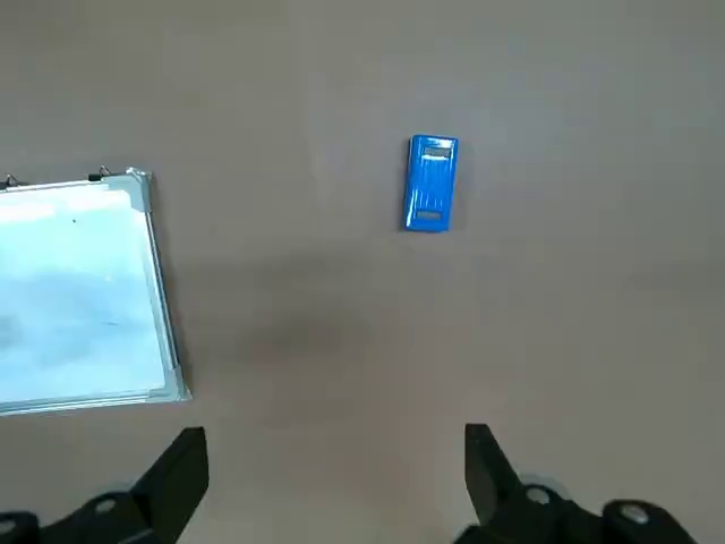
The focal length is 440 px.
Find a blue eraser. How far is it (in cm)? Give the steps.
Location: (434, 153)
Edges: (425, 230), (435, 137)
Span in pixels = √((435 - 425)² + (230 - 137)²) = 94 px
Actual span ≈ 10.7 cm
Distance = focal length × actual span / span in pixels = 440 × 10.7 / 94 = 50.1 cm
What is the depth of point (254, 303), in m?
0.57
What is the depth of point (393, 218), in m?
0.55
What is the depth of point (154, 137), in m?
0.53
